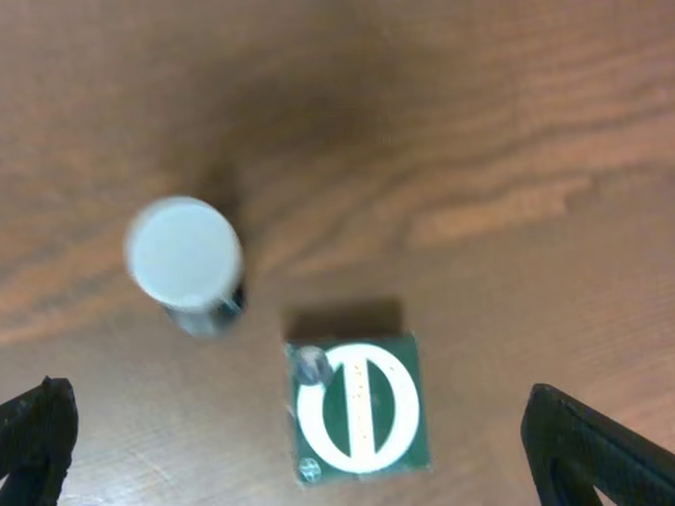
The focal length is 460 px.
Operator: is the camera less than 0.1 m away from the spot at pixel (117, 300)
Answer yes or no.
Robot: No
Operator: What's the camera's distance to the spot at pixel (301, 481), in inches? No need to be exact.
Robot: Its depth is about 8 in.
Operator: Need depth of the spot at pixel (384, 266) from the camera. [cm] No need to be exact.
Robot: Its depth is about 25 cm.
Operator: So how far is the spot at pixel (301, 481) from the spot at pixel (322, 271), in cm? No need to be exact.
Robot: About 10 cm.
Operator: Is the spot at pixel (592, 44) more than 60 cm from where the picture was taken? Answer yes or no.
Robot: No
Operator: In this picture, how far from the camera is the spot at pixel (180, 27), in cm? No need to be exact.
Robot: It's 24 cm away.
